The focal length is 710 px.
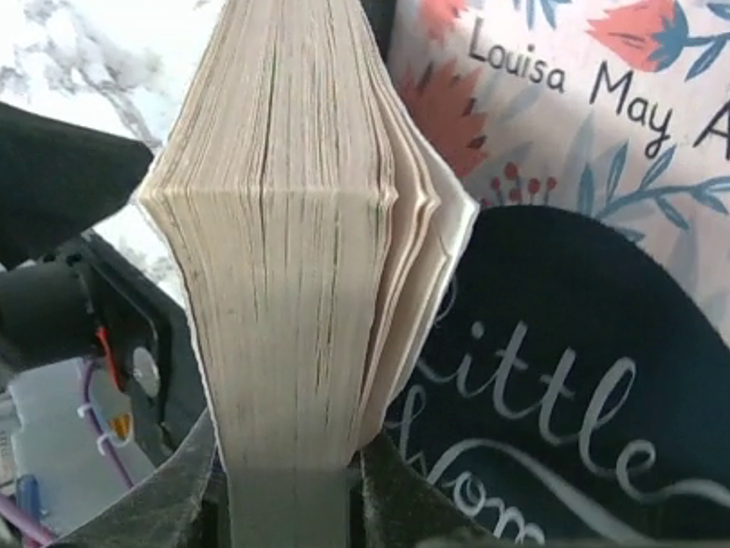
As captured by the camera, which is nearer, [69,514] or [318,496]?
[318,496]

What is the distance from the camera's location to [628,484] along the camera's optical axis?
128 mm

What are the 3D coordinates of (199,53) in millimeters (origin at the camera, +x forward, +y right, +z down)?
(291, -68, -90)

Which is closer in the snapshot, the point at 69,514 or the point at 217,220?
the point at 217,220

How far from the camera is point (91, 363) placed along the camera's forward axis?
478 millimetres

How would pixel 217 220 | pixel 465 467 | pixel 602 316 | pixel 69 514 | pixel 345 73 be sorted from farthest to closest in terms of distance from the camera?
pixel 69 514 → pixel 465 467 → pixel 602 316 → pixel 345 73 → pixel 217 220

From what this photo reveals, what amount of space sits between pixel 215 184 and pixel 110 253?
0.364 m

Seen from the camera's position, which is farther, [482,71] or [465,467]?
[465,467]

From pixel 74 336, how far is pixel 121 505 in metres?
0.357

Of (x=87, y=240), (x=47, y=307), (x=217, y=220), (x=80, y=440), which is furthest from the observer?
(x=80, y=440)

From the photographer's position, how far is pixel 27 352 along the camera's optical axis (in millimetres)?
401

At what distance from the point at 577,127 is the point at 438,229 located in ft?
0.168

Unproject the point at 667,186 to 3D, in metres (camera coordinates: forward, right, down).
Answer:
(0.115, 0.048, -0.014)

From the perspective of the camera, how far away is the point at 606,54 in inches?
4.77

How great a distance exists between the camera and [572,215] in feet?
0.430

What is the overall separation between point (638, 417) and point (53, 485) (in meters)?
0.684

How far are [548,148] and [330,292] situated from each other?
6.7 cm

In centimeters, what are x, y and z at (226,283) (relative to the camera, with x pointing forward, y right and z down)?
(8.1, -1.6, 0.1)

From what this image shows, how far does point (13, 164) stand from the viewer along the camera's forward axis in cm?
21.6

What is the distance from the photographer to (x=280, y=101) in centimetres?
9.7

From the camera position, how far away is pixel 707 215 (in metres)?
0.110

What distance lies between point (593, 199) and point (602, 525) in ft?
0.203

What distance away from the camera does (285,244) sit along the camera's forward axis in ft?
0.267
